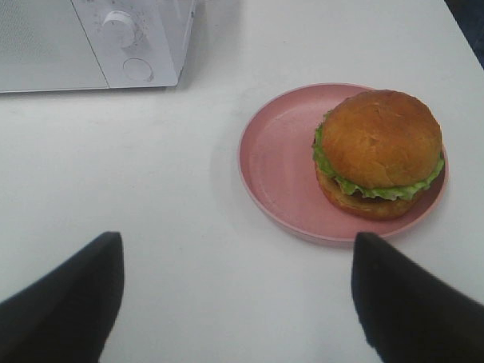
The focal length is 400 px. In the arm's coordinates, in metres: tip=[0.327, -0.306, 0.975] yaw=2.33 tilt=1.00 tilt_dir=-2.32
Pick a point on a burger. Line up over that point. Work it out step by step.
Burger: at (379, 154)
Spot straight below the gripper: below the picture
Gap right in the picture ≈ 0.107 m
Gap up in the picture ≈ 0.149 m
Picture right, in the arm's axes = (cos(yaw), sin(yaw)) = (cos(2.33), sin(2.33)) = (-0.688, 0.725)
Picture up, in the arm's axes = (-sin(yaw), cos(yaw)) = (-0.725, -0.688)
Move = gap right × picture right + gap up × picture up = 0.107 × (-0.688, 0.725) + 0.149 × (-0.725, -0.688) = (-0.182, -0.025) m
New position = tip + move = (0.327, -0.306) + (-0.182, -0.025) = (0.145, -0.331) m
Distance to move = √((-0.182)² + (-0.025)²) = 0.184 m
Lined up already (within 0.02 m)? 0.184 ≥ 0.02, so no
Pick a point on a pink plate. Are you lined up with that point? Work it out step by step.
Pink plate: at (279, 154)
Spot straight below the gripper: below the picture
Gap right in the picture ≈ 0.031 m
Gap up in the picture ≈ 0.222 m
Picture right, in the arm's axes = (cos(yaw), sin(yaw)) = (cos(2.33), sin(2.33)) = (-0.688, 0.725)
Picture up, in the arm's axes = (-sin(yaw), cos(yaw)) = (-0.725, -0.688)
Move = gap right × picture right + gap up × picture up = 0.031 × (-0.688, 0.725) + 0.222 × (-0.725, -0.688) = (-0.182, -0.130) m
New position = tip + move = (0.327, -0.306) + (-0.182, -0.130) = (0.145, -0.436) m
Distance to move = √((-0.182)² + (-0.130)²) = 0.224 m
Lined up (within 0.02 m)? 0.224 ≥ 0.02, so no
